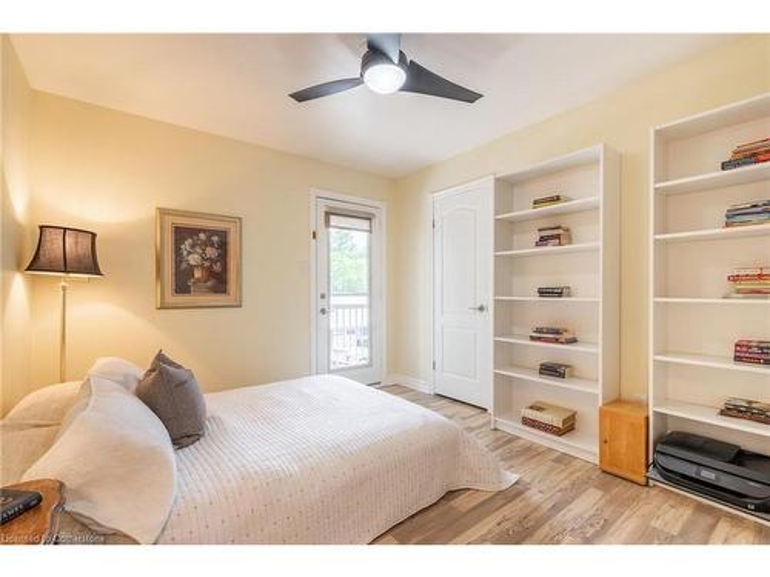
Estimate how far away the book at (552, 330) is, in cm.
266.0
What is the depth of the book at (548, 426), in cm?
258.6
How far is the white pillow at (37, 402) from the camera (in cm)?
160.2
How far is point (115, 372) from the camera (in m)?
1.707
